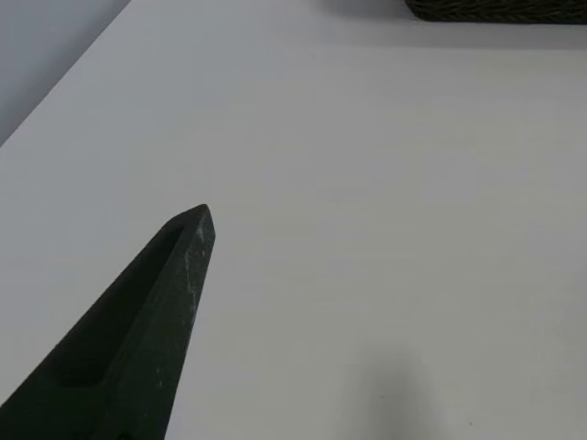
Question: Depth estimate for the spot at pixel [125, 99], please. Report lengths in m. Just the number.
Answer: 0.380

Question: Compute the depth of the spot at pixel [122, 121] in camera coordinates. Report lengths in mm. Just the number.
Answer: 360

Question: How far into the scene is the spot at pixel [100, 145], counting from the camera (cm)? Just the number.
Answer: 34.0

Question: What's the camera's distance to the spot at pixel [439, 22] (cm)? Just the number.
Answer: 44.5

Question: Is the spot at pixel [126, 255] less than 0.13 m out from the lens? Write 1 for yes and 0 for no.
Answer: 0

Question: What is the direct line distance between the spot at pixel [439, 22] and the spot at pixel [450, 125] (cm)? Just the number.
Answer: 15.9

